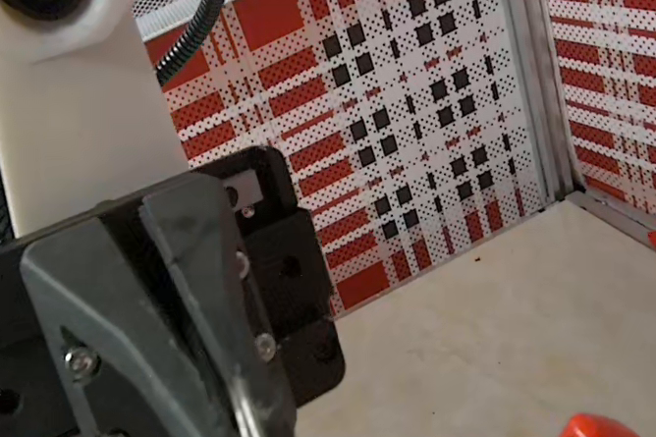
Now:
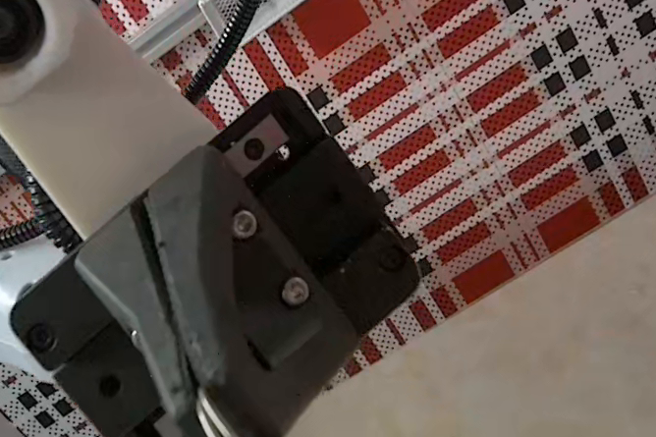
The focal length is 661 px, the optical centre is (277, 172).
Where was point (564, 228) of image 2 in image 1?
[359, 288]
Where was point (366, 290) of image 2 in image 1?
moved
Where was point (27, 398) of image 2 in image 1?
out of view
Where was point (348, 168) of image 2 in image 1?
moved
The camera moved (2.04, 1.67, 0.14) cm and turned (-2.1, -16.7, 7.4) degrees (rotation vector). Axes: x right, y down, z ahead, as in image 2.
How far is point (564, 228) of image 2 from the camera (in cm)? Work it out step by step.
In image 1: (359, 288)
Lens distortion: small, but non-square pixels can throw off triangulation
Depth ≈ 79.3 cm
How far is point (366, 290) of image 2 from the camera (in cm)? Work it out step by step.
In image 1: it moved, so can't triangulate
Depth ≈ 18.8 cm
